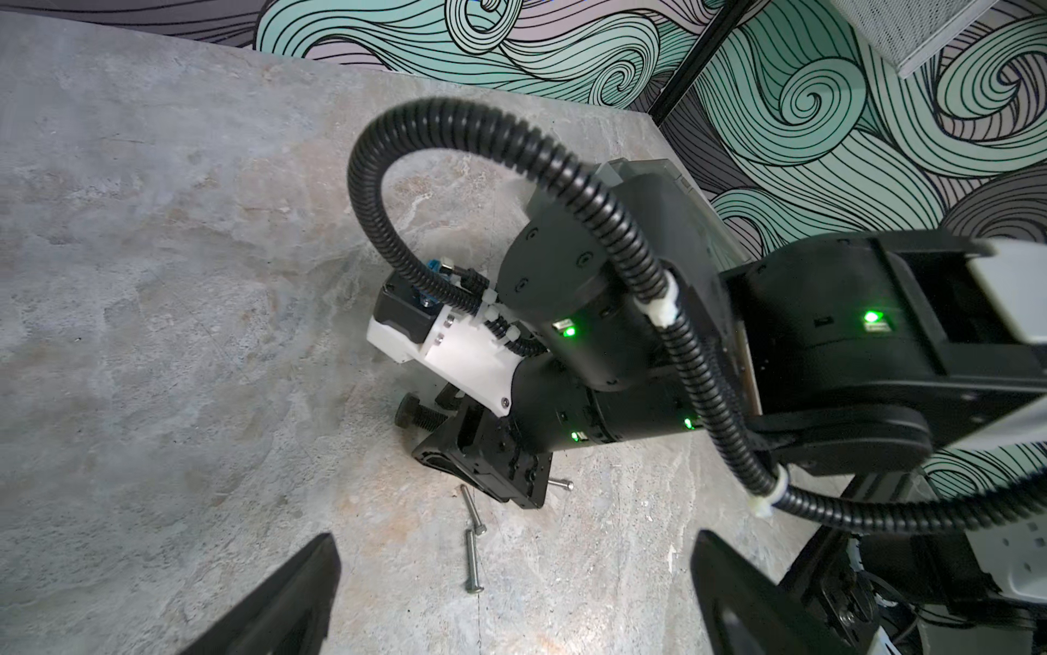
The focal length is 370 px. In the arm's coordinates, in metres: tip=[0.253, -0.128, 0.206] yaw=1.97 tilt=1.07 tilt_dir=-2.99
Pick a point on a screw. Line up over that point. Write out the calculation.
Screw: at (477, 524)
Going straight down, the gripper lands at: (400, 562)
Offset right in the image ~ 0.054 m
Offset up in the image ~ 0.024 m
Image right, in the arm's axes = (cos(yaw), sin(yaw)) = (cos(1.97), sin(1.97)) = (-0.389, 0.921)
Image up, in the arm's axes = (-sin(yaw), cos(yaw)) = (-0.921, -0.389)
Move = offset right * image right + offset up * image up = 0.054 * (-0.389, 0.921) + 0.024 * (-0.921, -0.389) = (-0.043, 0.040) m
Target = tip + move = (0.253, -0.128) + (-0.043, 0.040) = (0.210, -0.088) m
Distance to move = sqrt((-0.043)**2 + 0.040**2) = 0.059 m
Lined up to begin with (within 0.02 m)? 0.059 >= 0.02, so no
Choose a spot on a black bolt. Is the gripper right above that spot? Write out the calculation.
Black bolt: at (412, 415)
Going straight down, the gripper lands at: (400, 562)
Offset right in the image ~ -0.007 m (measured parallel to the ground, though from here the point appears right of the landing spot)
Offset up in the image ~ 0.094 m
Image right, in the arm's axes = (cos(yaw), sin(yaw)) = (cos(1.97), sin(1.97)) = (-0.389, 0.921)
Image up, in the arm's axes = (-sin(yaw), cos(yaw)) = (-0.921, -0.389)
Move = offset right * image right + offset up * image up = -0.007 * (-0.389, 0.921) + 0.094 * (-0.921, -0.389) = (-0.084, -0.043) m
Target = tip + move = (0.253, -0.128) + (-0.084, -0.043) = (0.169, -0.171) m
Distance to move = sqrt((-0.084)**2 + (-0.043)**2) = 0.094 m
Lined up (within 0.02 m)? 0.094 >= 0.02, so no
